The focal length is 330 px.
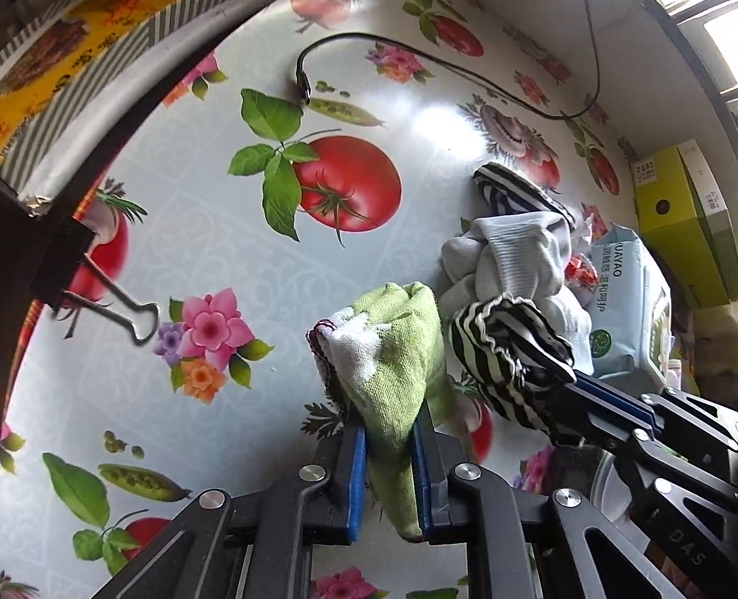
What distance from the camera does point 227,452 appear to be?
142mm

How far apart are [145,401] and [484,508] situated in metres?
0.158

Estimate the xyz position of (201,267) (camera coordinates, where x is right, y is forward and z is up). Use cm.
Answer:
(-8.7, 15.4, 1.8)

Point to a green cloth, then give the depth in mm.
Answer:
(398, 363), 102 mm

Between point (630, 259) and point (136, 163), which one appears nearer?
point (136, 163)

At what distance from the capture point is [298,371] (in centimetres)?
16.2

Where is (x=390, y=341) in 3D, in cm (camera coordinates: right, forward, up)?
(0.7, 10.2, -1.3)

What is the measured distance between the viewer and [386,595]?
0.149 metres

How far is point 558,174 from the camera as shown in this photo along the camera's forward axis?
268mm

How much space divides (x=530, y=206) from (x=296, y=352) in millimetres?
173

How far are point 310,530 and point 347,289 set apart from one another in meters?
0.130

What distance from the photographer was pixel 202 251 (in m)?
0.155

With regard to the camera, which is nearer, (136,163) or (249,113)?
(136,163)

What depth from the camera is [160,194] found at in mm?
150

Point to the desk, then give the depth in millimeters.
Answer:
[216,224], 159 millimeters

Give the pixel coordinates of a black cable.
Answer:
[440, 65]

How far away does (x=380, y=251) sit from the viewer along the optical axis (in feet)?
0.616

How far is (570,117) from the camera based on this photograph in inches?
12.04

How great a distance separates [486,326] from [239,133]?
0.175 meters

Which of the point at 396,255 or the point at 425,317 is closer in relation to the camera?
the point at 425,317
